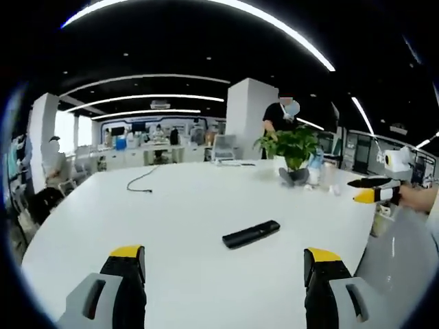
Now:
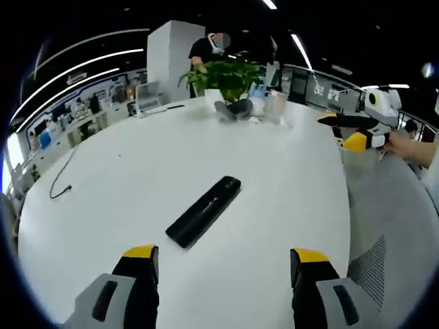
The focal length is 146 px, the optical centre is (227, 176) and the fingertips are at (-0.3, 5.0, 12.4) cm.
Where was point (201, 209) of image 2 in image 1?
[249, 232]
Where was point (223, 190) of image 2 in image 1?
[268, 227]
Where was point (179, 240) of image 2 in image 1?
[229, 243]
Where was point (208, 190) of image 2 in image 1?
[257, 224]
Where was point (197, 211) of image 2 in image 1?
[246, 233]
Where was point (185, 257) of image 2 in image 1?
[229, 254]
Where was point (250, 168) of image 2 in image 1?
[292, 219]
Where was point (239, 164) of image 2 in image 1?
[284, 215]
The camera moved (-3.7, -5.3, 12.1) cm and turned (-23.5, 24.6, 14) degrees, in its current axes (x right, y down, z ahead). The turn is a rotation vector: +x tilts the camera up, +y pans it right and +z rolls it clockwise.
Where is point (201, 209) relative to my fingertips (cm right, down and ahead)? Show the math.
In image 1: (249, 232)
Lens distortion: too large to triangulate
Depth ≈ 20.8 cm
Right of the camera ≈ -3.8 cm
Down from the camera ≈ 4.9 cm
Offset = (right, down, depth) − fingertips = (-3.8, 4.9, 20.8) − (-0.3, 5.0, 12.4) = (-3.5, -0.1, 8.4) cm
Would closing now pinch that exact spot? no
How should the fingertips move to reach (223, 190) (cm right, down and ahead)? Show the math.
In image 1: (268, 227)
Lens distortion: too large to triangulate
Depth ≈ 23.8 cm
Right of the camera = (x − centre x) × depth / focal length = (223 − 227) × 23.8 / 146 = -0.7 cm
Down from the camera = (y − centre y) × depth / focal length = (190 − 176) × 23.8 / 146 = 2.3 cm
Offset = (right, down, depth) − fingertips = (-0.7, 2.3, 23.8) − (-0.3, 5.0, 12.4) = (-0.4, -2.7, 11.4) cm
Would closing now pinch that exact spot? no
